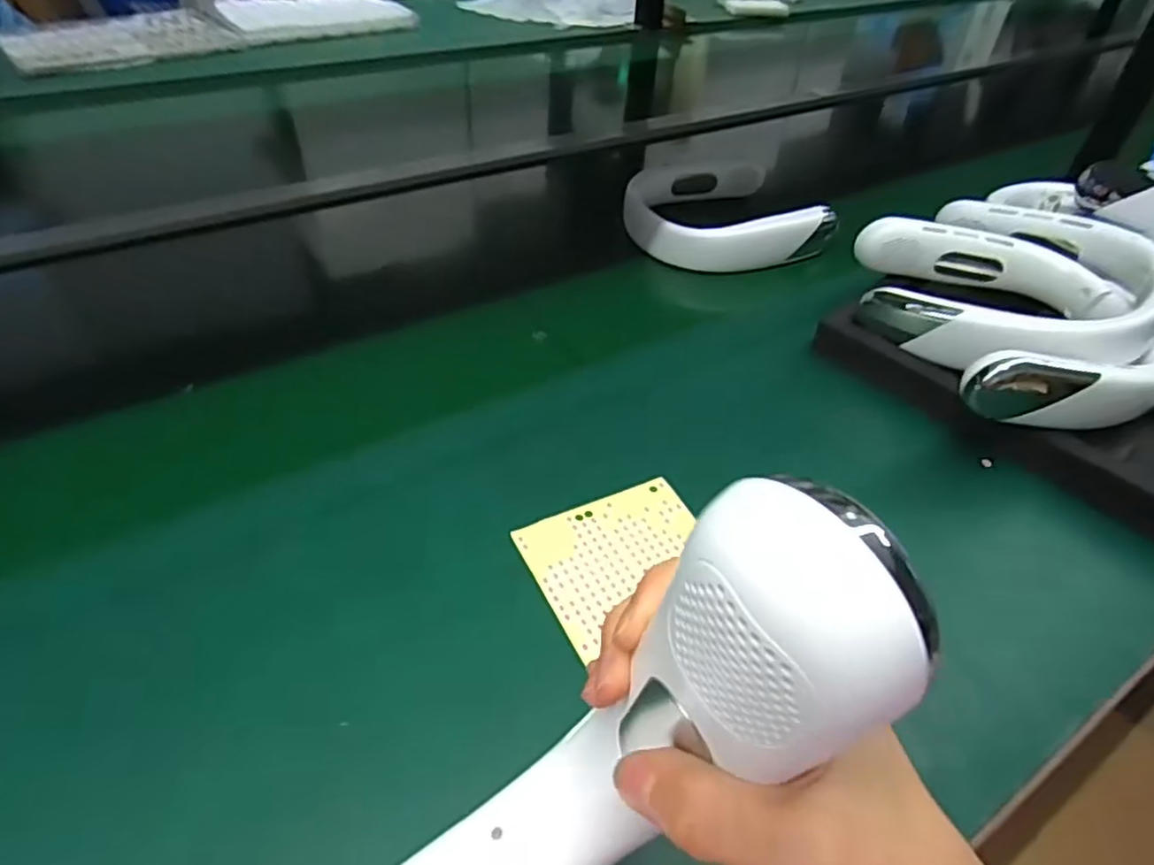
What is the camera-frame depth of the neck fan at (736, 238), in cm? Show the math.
Edge pixels: (623, 218), (837, 218)
True size parallel to the image plane ~ 23.5 cm
Size in pixels = 837 - 623 = 214 px
Focal length ~ 700 px
Depth = focal length * true size / size in pixels = 700 * 23.5 / 214 = 76.9 cm
